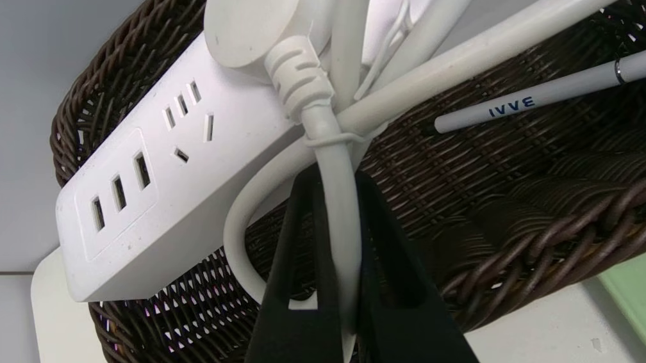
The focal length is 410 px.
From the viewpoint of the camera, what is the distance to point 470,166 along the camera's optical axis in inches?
8.72

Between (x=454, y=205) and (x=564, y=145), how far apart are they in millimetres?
58

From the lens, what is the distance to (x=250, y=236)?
0.268 m

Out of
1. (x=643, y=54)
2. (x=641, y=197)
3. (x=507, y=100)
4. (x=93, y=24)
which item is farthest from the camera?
(x=93, y=24)

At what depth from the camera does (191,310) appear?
22.0 centimetres

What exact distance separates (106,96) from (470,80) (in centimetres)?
20.3

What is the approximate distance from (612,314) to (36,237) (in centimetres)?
41.9

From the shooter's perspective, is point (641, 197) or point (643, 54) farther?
point (643, 54)

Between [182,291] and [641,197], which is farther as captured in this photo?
[182,291]

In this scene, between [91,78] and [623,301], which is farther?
[91,78]

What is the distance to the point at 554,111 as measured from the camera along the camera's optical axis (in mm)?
210

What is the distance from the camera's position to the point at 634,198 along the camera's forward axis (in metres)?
0.115

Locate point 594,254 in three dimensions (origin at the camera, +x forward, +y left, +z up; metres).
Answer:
(0.115, -0.073, -0.020)

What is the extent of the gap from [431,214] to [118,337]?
6.64 inches

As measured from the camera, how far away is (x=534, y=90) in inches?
6.78

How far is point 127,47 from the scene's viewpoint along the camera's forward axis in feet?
0.695

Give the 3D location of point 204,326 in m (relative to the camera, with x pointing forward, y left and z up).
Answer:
(0.218, 0.064, -0.079)

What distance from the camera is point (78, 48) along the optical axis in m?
0.216

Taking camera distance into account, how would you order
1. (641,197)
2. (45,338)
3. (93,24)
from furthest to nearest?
(45,338)
(93,24)
(641,197)

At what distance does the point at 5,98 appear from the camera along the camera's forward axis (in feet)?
0.727

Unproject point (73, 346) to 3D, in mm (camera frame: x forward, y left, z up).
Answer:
(343, 218, -144)

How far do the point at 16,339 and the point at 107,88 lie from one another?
0.288m

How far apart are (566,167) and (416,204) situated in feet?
0.238
